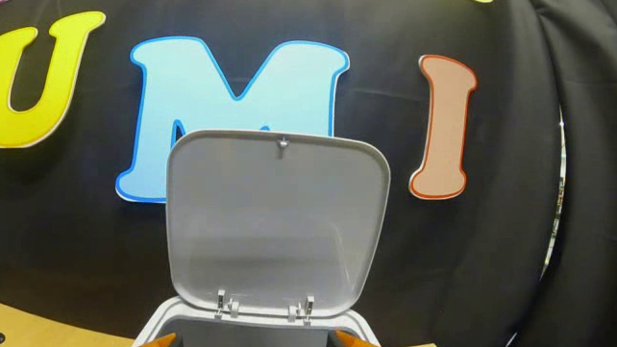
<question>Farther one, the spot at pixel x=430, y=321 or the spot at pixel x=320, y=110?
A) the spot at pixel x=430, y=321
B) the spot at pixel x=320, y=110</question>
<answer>A)</answer>
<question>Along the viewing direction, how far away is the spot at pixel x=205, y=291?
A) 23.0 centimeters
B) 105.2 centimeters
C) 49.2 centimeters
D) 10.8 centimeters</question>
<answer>A)</answer>
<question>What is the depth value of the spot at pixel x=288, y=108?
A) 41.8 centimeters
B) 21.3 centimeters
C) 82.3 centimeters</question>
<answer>A)</answer>
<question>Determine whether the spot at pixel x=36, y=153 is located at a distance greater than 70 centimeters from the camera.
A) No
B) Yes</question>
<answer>A)</answer>
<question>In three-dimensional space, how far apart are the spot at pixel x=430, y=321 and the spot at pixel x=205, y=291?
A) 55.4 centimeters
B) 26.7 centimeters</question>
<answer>A)</answer>
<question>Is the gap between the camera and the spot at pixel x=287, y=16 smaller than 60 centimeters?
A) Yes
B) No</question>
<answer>A)</answer>
